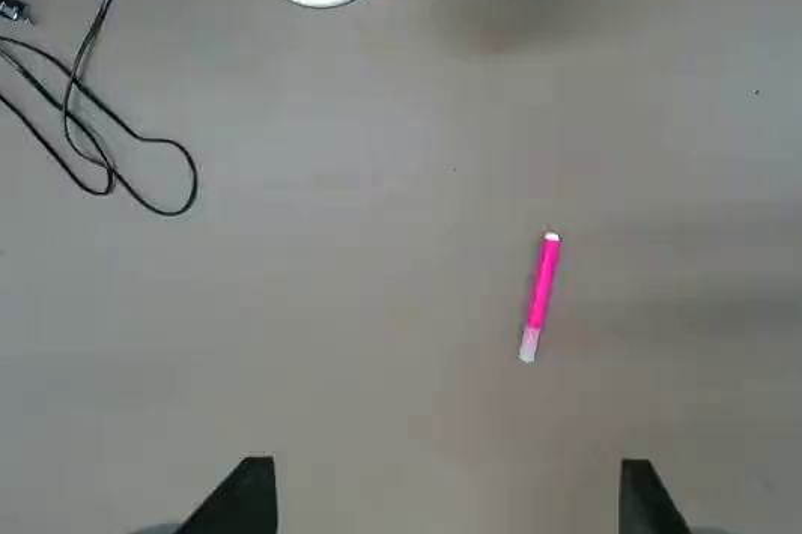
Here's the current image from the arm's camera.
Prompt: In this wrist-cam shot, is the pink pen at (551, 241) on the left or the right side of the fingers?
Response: right

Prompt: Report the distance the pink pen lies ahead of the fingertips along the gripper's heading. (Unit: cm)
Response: approx. 42.7 cm

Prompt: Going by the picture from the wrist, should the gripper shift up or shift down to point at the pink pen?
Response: up

